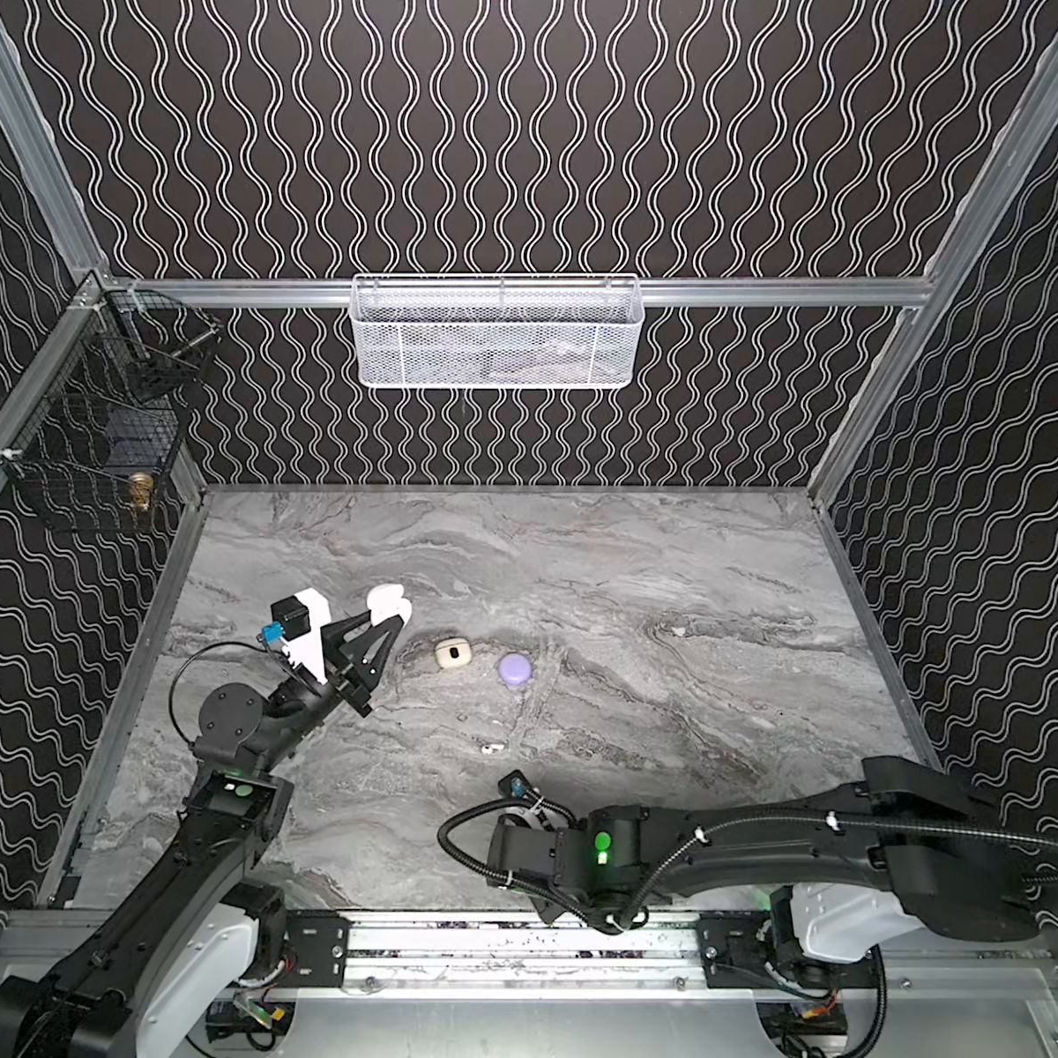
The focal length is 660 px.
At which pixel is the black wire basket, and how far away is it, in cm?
(93, 439), 95.5 cm
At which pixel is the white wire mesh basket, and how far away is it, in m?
(435, 332), 1.038 m
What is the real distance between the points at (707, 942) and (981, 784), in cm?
44.0
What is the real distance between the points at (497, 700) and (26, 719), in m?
0.61
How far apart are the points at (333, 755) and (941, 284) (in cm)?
107.2
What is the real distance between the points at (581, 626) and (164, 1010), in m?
0.72
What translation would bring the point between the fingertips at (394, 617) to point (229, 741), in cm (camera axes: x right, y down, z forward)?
-12.5, 9.4, -15.2
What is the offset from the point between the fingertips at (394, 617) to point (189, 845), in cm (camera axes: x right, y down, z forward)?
-15.5, 18.1, -16.1
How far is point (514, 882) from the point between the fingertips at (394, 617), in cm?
28.9
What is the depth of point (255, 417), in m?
1.15
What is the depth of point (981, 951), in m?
0.77
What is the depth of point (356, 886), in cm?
80.9
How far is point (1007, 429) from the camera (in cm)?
82.1
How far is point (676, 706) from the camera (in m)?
0.96
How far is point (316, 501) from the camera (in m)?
1.22
